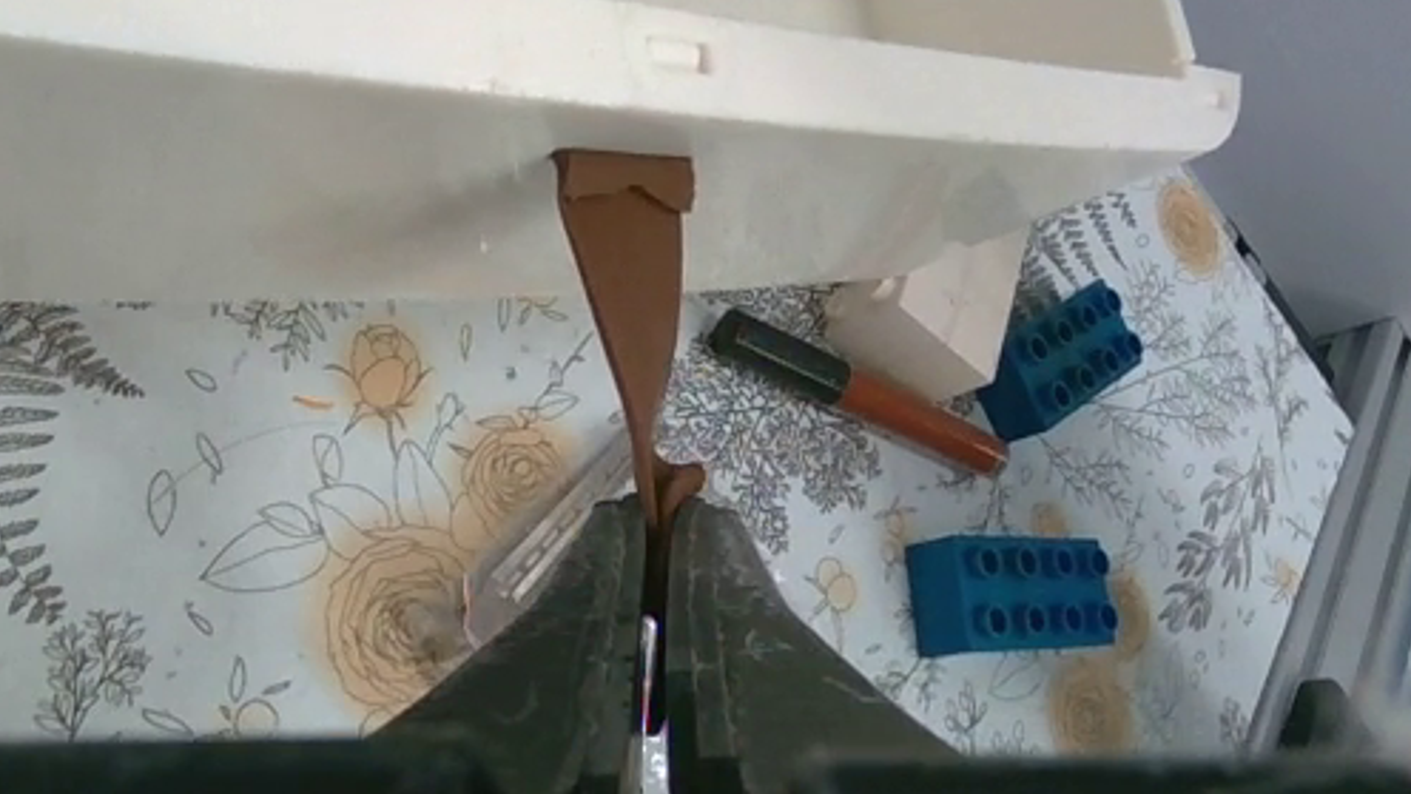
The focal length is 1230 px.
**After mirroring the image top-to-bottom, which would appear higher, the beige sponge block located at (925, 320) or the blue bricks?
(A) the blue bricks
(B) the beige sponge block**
(A) the blue bricks

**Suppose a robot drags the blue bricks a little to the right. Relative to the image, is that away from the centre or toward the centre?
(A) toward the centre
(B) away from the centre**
(B) away from the centre

